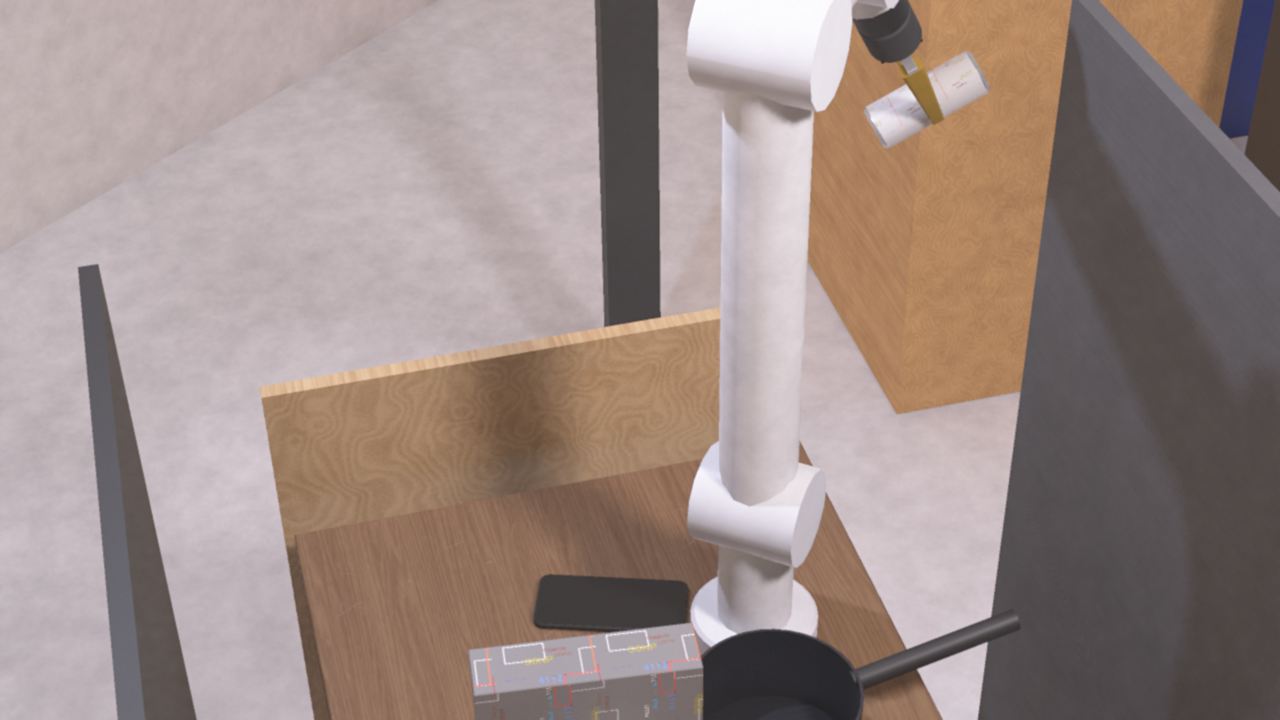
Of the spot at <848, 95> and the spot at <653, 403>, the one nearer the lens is the spot at <653, 403>.
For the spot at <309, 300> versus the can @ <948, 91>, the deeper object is the spot at <309, 300>.
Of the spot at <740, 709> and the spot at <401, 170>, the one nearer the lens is the spot at <740, 709>.
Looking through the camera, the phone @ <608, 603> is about 2.16 m away.
